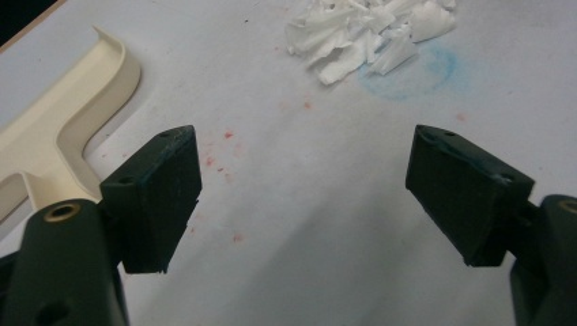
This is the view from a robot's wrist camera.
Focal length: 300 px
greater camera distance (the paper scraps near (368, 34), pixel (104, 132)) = pixel (104, 132)
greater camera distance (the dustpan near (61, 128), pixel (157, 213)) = the dustpan near (61, 128)
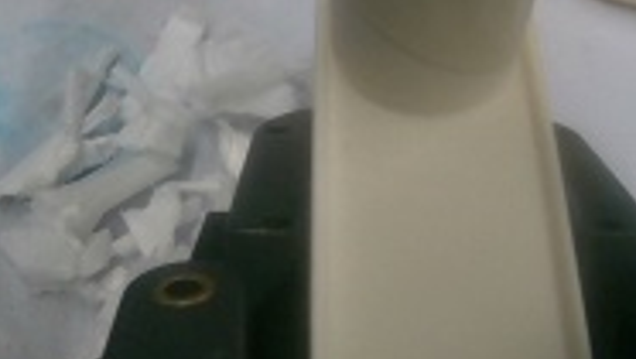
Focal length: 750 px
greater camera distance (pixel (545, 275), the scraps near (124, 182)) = the scraps near (124, 182)
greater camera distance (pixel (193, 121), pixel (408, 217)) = pixel (193, 121)
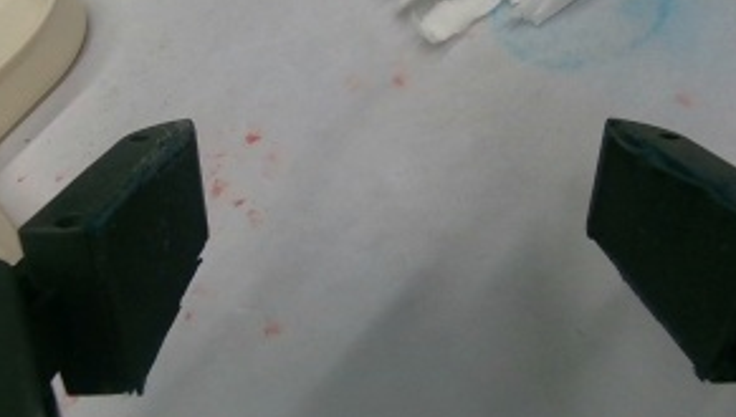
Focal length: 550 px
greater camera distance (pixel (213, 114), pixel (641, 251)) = pixel (213, 114)
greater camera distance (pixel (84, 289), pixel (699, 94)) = pixel (699, 94)
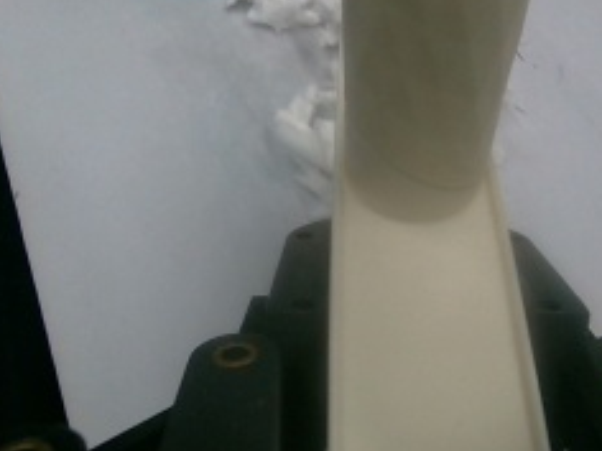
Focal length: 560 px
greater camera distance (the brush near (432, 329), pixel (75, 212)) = pixel (75, 212)
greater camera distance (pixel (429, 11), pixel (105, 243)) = pixel (105, 243)
